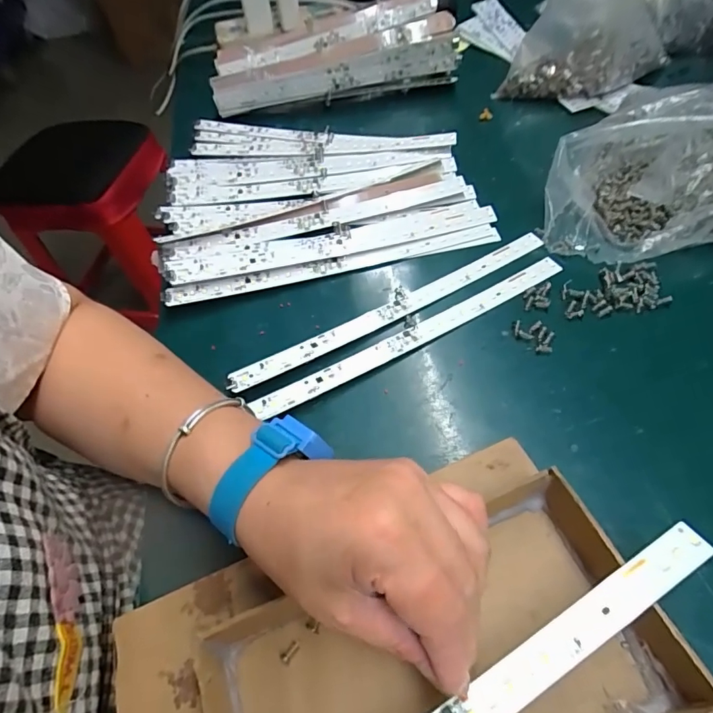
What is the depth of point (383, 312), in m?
0.36
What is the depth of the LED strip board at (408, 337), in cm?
34.7
